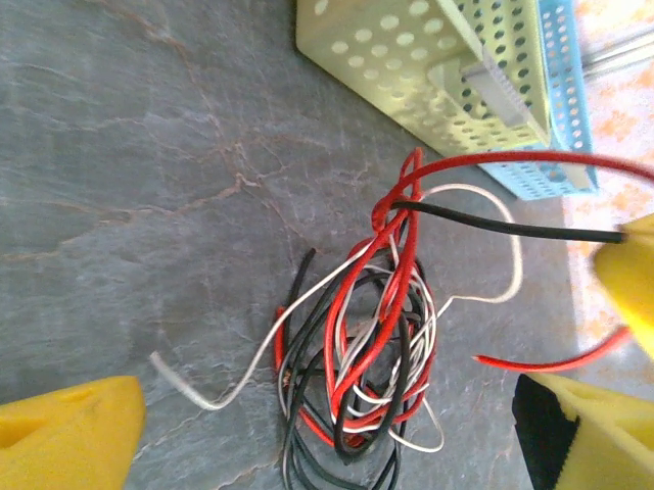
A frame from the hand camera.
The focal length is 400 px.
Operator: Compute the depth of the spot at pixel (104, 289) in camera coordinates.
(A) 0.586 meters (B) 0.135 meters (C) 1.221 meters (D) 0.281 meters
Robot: B
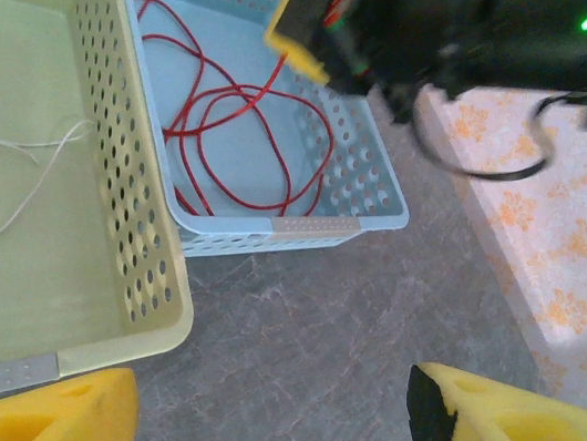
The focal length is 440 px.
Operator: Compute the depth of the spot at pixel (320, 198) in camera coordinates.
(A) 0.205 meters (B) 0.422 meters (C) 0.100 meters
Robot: B
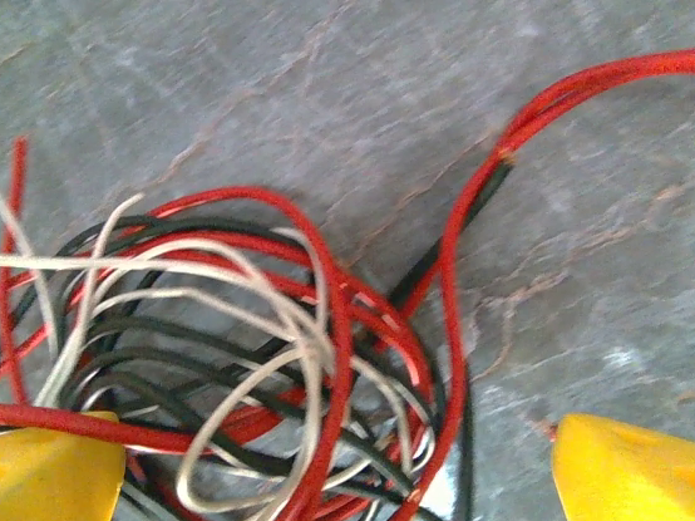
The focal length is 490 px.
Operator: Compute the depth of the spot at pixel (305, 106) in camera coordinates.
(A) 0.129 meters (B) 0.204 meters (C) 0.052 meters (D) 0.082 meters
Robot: A
